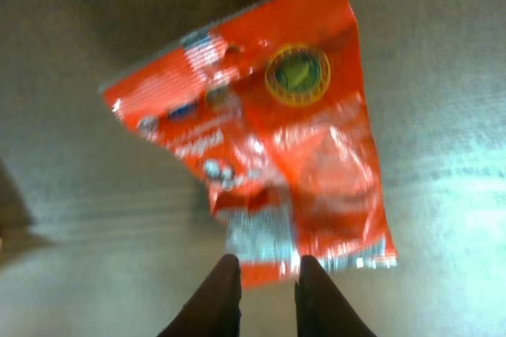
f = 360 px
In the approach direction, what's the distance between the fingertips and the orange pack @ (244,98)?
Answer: About 0.067 metres.
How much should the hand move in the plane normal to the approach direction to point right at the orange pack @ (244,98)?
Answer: Left: 0.010 metres; up: 0.026 metres.
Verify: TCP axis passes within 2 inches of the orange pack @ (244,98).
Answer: Yep.
